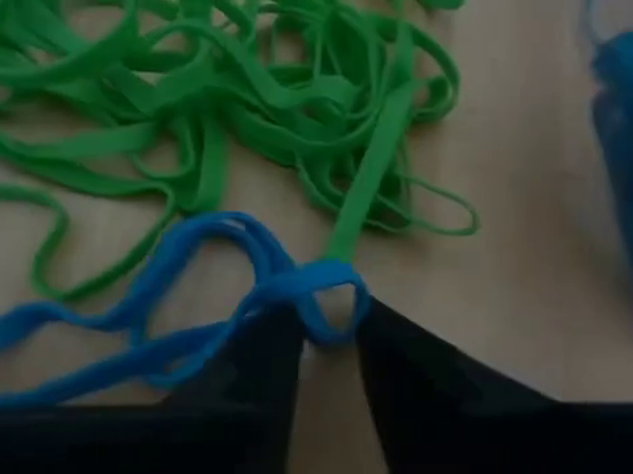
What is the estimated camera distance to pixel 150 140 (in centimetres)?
10.5

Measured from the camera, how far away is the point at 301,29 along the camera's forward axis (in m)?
0.13

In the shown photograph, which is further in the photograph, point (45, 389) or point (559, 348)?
point (559, 348)

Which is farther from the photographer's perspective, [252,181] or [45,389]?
[252,181]

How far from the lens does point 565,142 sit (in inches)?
5.56

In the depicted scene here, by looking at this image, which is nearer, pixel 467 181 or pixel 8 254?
pixel 8 254

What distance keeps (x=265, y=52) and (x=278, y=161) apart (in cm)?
3.7

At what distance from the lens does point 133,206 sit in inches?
3.96

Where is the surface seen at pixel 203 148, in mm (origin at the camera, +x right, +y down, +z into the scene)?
(-29, -23, 107)

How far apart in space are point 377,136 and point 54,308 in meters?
0.09

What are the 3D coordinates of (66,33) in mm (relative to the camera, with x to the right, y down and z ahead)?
(-63, -51, 103)

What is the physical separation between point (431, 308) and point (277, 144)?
0.06 m

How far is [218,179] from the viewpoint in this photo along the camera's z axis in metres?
0.10

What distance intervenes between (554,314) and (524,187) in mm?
38

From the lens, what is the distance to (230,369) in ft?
0.22

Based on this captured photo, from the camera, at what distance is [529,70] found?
14.8cm

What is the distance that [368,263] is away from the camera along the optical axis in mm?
111
